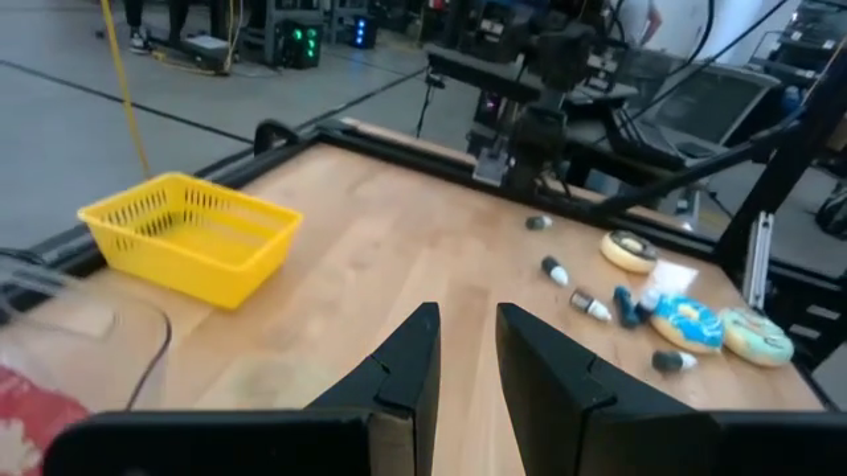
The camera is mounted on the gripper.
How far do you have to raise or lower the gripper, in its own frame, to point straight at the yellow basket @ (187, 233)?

It's 3.4 inches down.

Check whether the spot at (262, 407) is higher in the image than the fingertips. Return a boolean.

False.

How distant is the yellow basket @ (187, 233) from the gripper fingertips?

That's about 16.8 inches.

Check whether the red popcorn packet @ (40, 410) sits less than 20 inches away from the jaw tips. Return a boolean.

True

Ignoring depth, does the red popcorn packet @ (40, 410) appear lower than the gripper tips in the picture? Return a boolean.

True.

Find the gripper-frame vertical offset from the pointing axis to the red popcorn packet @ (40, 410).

Move the gripper 3.8 inches down.

